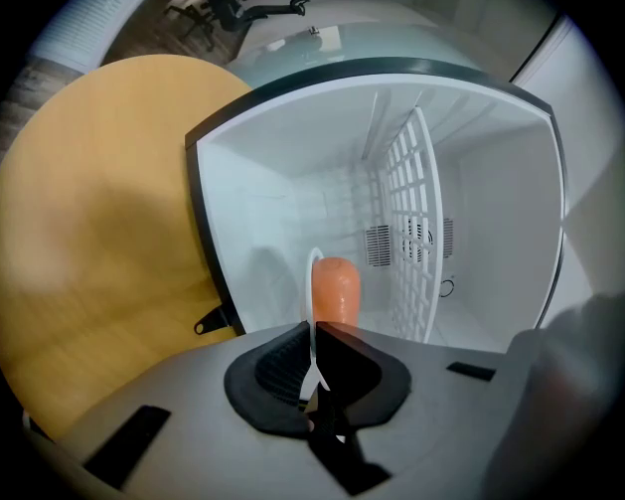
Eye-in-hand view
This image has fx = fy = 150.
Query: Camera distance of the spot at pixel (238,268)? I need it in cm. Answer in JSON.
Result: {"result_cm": 16.0}
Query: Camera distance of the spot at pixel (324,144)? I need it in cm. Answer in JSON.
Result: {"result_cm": 17.2}
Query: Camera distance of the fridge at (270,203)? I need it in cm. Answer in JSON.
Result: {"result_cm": 22.9}
